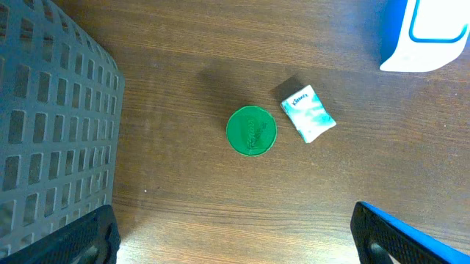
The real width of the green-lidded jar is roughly 2.5 inches.
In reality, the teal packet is 2.0 inches wide.
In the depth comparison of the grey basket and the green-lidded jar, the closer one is the grey basket.
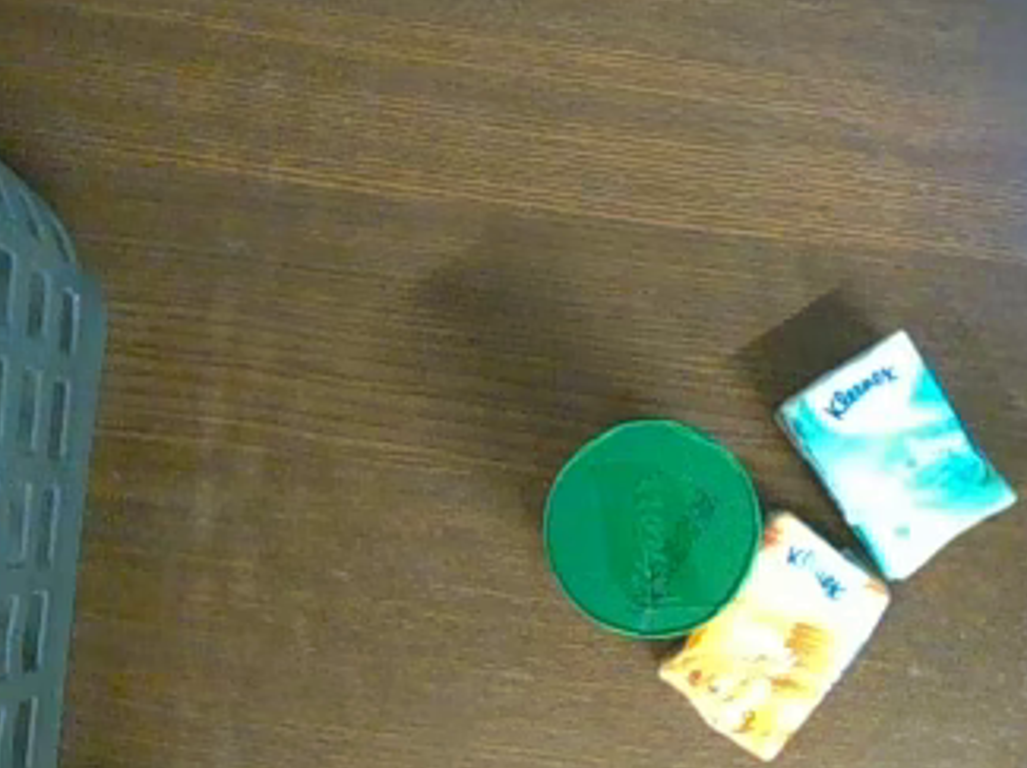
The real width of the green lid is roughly 2.5 inches.
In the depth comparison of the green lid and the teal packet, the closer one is the green lid.
